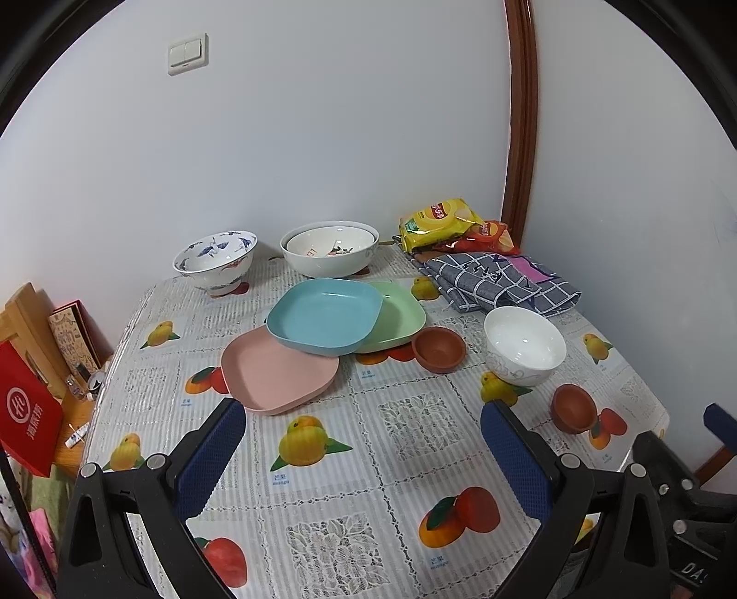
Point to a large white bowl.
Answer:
(330, 249)

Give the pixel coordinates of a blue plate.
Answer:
(325, 323)

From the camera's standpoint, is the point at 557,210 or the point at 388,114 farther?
the point at 557,210

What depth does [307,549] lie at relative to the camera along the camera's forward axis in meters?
0.188

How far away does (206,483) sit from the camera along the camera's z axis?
7.0cm

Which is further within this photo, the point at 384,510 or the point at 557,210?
the point at 557,210

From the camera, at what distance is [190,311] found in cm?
46.7

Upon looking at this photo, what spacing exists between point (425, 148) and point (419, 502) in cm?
68.5

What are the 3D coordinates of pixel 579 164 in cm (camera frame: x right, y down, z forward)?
(51.1, -37.2, 44.8)

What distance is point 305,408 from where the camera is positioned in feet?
1.038

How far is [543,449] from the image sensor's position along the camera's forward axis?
0.070 m

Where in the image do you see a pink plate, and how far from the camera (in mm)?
[281,376], 347 mm

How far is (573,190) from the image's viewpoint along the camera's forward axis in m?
0.496

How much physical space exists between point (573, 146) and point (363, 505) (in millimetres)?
807

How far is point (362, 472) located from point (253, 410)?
13.7 centimetres

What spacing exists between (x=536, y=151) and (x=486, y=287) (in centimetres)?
52.2

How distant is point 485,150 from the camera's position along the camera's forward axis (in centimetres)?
60.5

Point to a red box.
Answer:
[28,415]

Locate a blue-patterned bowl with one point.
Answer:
(217,261)

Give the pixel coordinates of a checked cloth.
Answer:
[498,284]

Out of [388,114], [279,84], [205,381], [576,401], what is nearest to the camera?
[576,401]

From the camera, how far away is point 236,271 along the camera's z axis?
1.555 feet

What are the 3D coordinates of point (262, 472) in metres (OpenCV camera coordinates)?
(-0.104, 0.155, 0.249)
